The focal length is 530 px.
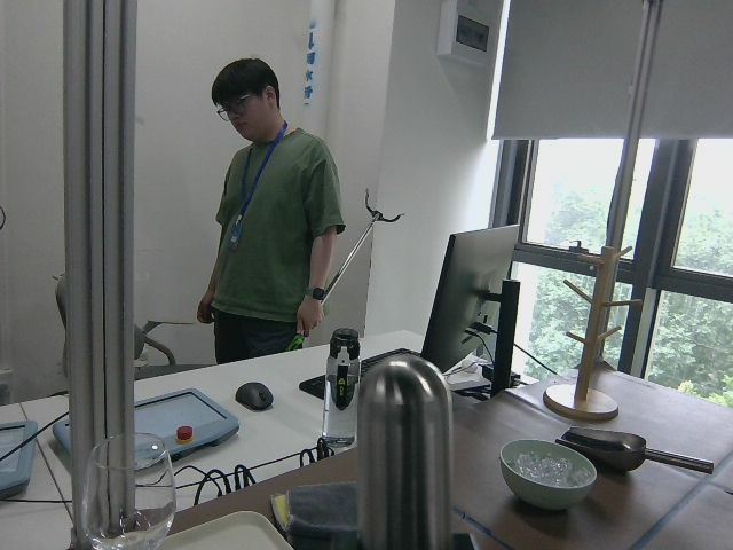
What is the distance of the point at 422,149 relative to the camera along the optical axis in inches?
104.17

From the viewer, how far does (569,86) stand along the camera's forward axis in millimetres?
2609

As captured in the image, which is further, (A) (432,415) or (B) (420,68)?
(B) (420,68)

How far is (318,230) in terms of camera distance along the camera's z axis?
181.8cm

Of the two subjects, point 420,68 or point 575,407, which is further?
point 420,68

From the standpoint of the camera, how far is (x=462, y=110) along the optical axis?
2801mm

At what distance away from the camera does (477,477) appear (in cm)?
82.8

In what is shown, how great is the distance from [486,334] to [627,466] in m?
0.525

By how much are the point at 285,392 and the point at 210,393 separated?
18.1 cm

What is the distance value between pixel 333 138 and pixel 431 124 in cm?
49.0

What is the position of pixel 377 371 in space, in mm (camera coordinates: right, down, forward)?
(2, 22, 123)

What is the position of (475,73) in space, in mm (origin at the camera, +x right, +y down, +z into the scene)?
(574, -1078, 2813)

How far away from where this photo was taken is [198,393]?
1.218 m

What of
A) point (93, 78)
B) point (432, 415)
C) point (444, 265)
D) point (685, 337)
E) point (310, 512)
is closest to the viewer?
point (432, 415)

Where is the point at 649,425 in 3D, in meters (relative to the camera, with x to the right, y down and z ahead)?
(0.564, 0.294, 1.060)

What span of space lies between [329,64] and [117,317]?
7.537ft

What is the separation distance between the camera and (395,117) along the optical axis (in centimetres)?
247.7

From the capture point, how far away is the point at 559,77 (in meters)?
2.646

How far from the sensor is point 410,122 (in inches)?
100.59

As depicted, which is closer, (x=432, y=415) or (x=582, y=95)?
(x=432, y=415)

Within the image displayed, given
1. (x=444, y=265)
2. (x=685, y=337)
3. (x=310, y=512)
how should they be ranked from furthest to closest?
(x=685, y=337) > (x=444, y=265) > (x=310, y=512)

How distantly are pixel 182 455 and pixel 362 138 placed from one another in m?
1.850

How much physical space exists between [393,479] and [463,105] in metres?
2.893
